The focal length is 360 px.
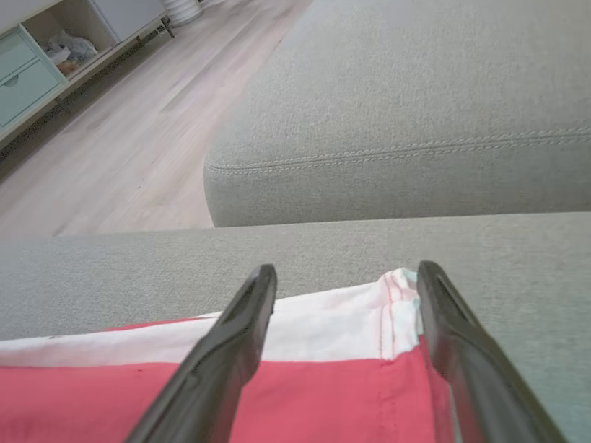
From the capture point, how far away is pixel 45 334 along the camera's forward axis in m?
0.244

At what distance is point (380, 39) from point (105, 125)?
1766 mm

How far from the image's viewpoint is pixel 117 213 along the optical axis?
1.177 metres

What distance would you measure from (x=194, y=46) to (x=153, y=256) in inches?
94.24

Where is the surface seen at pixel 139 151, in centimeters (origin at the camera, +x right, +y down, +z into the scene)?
(-59.2, -26.7, 147.1)

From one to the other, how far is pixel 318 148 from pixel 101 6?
8.166ft

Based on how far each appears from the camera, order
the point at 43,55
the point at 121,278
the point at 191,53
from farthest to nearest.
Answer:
the point at 191,53 → the point at 43,55 → the point at 121,278

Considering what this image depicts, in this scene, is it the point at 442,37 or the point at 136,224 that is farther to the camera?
the point at 136,224

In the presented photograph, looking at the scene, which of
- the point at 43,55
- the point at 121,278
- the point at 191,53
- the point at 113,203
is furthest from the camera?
the point at 191,53

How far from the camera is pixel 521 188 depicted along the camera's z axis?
0.276 m

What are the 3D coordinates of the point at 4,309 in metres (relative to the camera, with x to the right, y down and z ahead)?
(-0.220, 0.067, 0.289)

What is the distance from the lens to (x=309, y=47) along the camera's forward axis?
0.485 meters

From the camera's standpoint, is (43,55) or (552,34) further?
(43,55)

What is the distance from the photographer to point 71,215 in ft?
4.249

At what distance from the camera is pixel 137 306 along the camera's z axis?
22.9 cm

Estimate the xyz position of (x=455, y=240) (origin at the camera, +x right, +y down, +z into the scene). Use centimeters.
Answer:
(8.5, 1.0, 17.9)

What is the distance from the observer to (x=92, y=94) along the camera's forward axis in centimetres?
241.6

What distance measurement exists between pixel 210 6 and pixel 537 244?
11.449 feet

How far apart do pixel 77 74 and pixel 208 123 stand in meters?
1.241

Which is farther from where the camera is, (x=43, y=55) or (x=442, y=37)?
(x=43, y=55)

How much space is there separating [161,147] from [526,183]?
1349mm

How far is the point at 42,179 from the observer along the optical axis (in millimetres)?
1667

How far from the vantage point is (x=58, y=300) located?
10.56 inches
